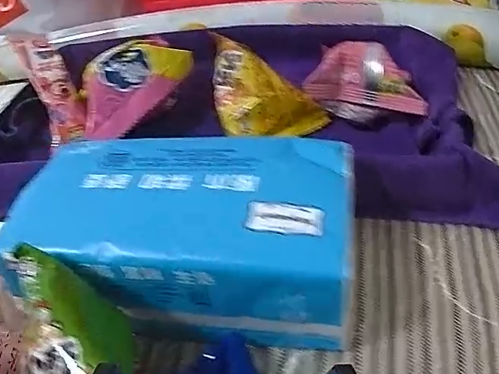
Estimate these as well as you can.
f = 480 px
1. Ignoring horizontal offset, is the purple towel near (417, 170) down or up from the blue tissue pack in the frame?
Up.
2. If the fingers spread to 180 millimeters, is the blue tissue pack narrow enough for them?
Yes.
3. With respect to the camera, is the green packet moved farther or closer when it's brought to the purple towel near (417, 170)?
Farther.
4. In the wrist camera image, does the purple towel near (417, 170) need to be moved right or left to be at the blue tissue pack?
Left.
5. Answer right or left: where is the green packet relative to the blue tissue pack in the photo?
Left.
